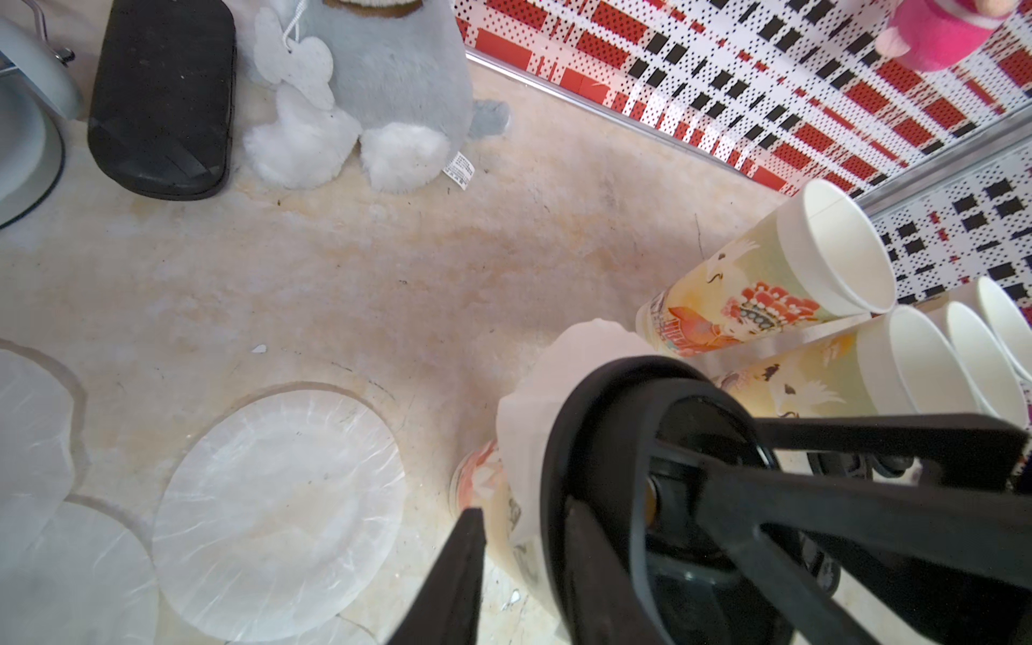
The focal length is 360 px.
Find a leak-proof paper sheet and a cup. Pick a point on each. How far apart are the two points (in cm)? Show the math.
Leak-proof paper sheet: at (277, 522), depth ≈ 20.4 cm
Cup: at (804, 272), depth ≈ 21.9 cm
Offset across the image ≈ 33.6 cm
Depth offset = 21.9 - 20.4 = 1.5 cm
Total distance = √(offset across the image² + depth offset²) = √(33.6² + 1.5²) = 33.6 cm
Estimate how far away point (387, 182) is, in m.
0.285
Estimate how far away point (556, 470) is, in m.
0.099
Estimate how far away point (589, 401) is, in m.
0.108
